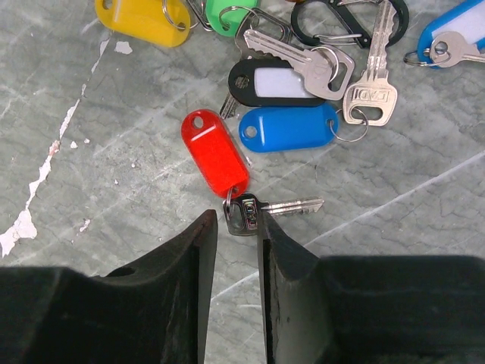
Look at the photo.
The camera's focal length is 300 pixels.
**what depth is the blue key near (268, 129) at
Reply in plain English.**
Estimated at 146 millimetres.

**8.7 millimetres wide hole, the blue key near (268, 129) pass or not**
no

**the red key tag broader than 40 millimetres**
no

**Between the red key tag near (206, 138) and the yellow key near (140, 19), what's the distance? Reply in plain English.**
~65 millimetres

**Actual length of the red key tag, please. Reply in plain English.**
My estimate is 49 millimetres.

